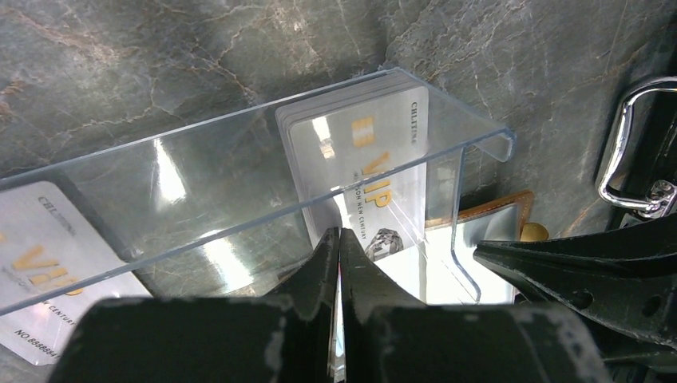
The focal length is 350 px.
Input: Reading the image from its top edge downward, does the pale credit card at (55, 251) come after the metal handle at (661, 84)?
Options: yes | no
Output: yes
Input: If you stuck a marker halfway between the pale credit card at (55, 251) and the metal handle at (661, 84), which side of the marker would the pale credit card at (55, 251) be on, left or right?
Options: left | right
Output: left
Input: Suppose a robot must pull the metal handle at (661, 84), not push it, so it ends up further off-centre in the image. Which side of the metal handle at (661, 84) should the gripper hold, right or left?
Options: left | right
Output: right
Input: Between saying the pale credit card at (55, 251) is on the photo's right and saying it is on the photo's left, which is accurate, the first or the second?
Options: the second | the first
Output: the second
